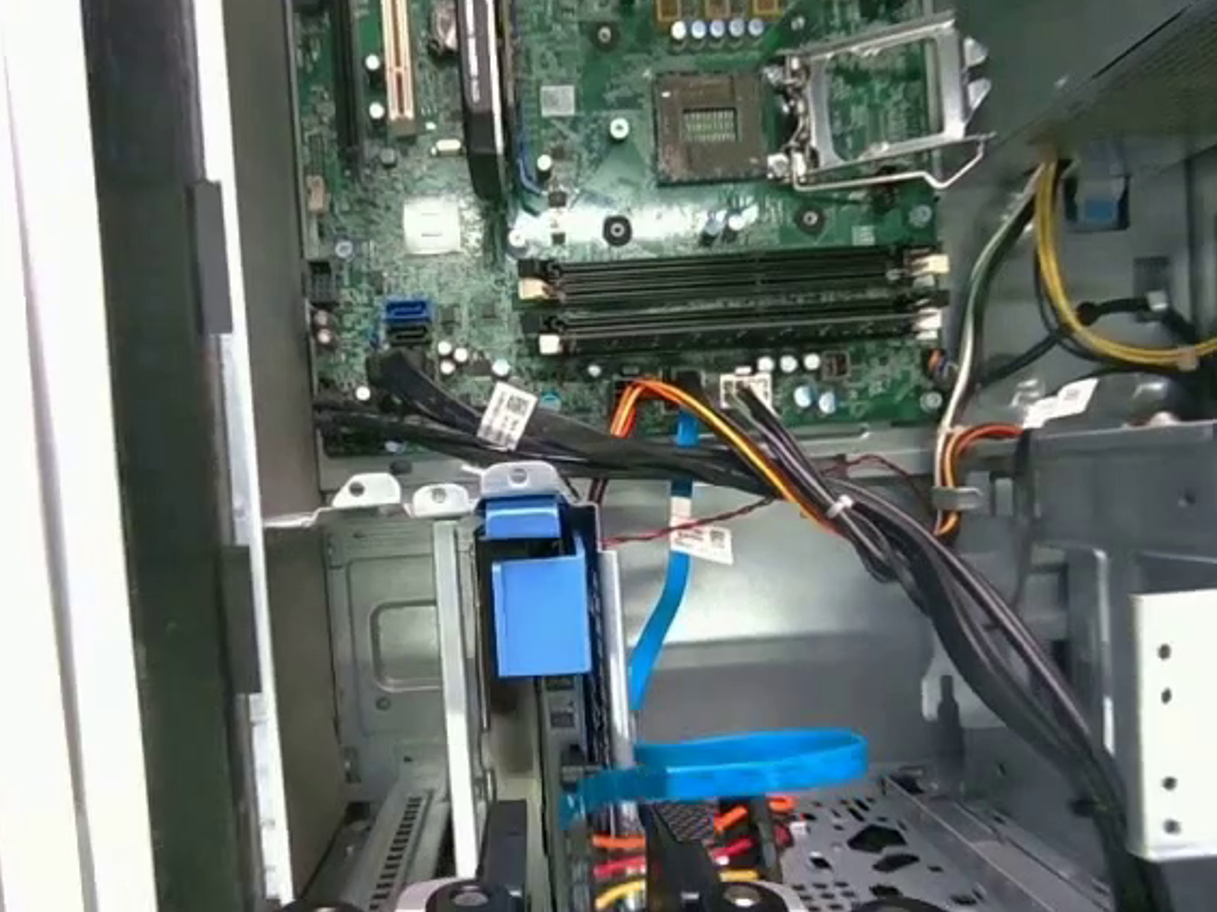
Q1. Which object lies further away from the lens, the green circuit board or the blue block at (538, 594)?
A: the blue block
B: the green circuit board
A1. B

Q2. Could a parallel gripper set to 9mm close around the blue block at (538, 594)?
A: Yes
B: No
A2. B

